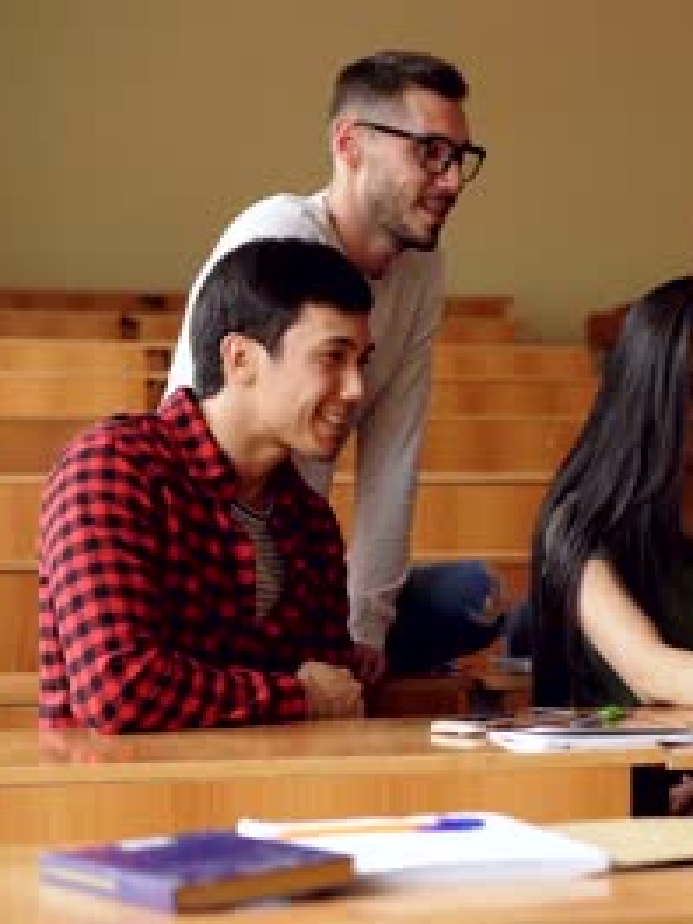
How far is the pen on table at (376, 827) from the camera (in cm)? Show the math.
Edge pixels: (279, 830), (485, 821)
True size ≈ 12.8 cm
Apparent size = √((485 − 279)² + (830 − 821)²) = 206 px
Focal length ≈ 2560 px
Depth = focal length × true size / apparent size = 2560 × 12.8 / 206 = 159.1 cm
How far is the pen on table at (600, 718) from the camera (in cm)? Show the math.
Edge pixels: (574, 719), (628, 716)
True size ≈ 5.3 cm
Apparent size = √((628 − 574)² + (719 − 716)²) = 54 px
Depth = focal length × true size / apparent size = 2560 × 5.3 / 54 = 251.3 cm
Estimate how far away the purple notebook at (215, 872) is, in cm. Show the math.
Edge pixels: (62, 886), (341, 853)
True size ≈ 15.2 cm
Apparent size = √((341 − 62)² + (886 − 853)²) = 281 px
Depth = focal length × true size / apparent size = 2560 × 15.2 / 281 = 138.5 cm
